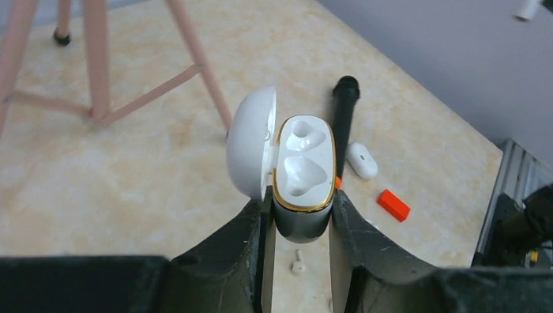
The camera is separated from pixel (120, 41) by twenty-one inches.
The camera is separated from pixel (126, 236) by fifteen inches.
The camera is separated from pixel (137, 236) by fifteen inches.
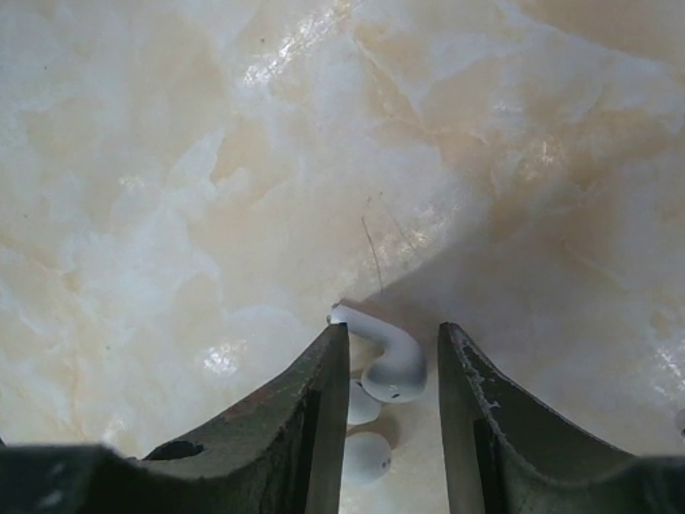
The camera is separated from pixel (371, 119) by six inches.
The camera is separated from pixel (391, 323) by six inches.
The camera is separated from pixel (157, 184) by seven inches.
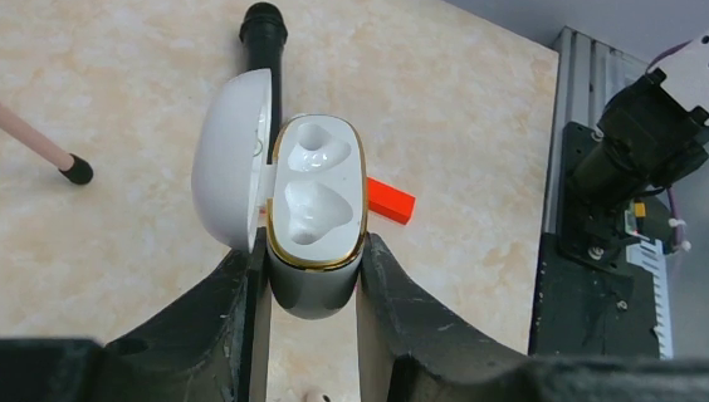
The camera is separated from pixel (107, 163) by seventeen inches.
The camera is separated from pixel (283, 200) by five inches.
The camera is separated from pixel (363, 270) by five inches.
